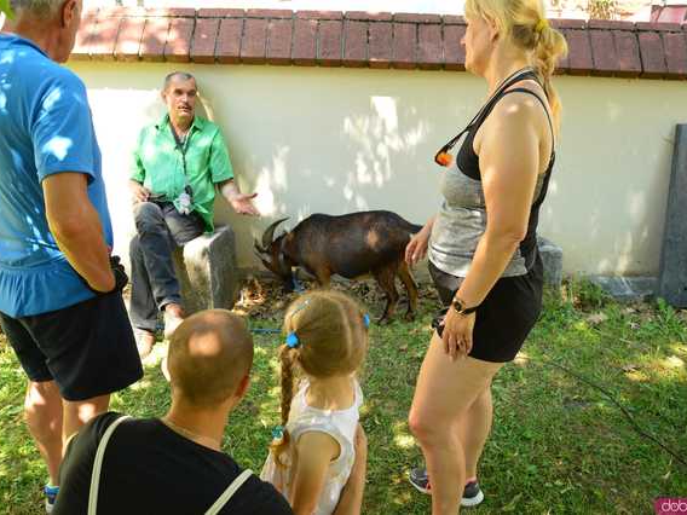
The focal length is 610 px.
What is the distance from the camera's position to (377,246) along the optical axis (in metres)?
4.62

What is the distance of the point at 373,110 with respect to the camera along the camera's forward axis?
4.93 meters

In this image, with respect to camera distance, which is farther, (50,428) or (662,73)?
(662,73)

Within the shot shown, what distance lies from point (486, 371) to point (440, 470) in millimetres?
474

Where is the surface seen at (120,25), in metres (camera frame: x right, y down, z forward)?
(-1.74, -1.80, 4.71)

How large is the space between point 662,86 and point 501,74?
11.4 ft

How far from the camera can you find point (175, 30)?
4.69m

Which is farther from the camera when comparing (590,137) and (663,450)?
(590,137)

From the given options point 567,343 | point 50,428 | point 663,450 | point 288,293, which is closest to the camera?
point 50,428

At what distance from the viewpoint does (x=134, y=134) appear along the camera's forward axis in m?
5.00

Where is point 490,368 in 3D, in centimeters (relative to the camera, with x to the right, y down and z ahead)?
(52, 39, 215)

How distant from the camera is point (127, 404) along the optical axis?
3.66 meters

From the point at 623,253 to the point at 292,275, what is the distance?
111 inches

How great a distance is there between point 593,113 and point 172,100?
329 cm

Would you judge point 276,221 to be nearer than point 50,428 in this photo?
No

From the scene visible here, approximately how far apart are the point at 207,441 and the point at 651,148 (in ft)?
15.2

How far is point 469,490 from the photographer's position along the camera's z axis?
2.88 m

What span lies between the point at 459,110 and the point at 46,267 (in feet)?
12.0

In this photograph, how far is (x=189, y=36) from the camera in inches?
184

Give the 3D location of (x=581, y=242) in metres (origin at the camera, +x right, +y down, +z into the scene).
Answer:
(2.03, -0.13, 5.26)

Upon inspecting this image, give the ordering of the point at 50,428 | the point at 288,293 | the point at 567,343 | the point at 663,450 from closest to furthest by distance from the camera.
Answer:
the point at 50,428 → the point at 663,450 → the point at 567,343 → the point at 288,293

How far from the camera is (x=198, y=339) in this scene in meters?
1.55

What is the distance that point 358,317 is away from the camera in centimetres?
192
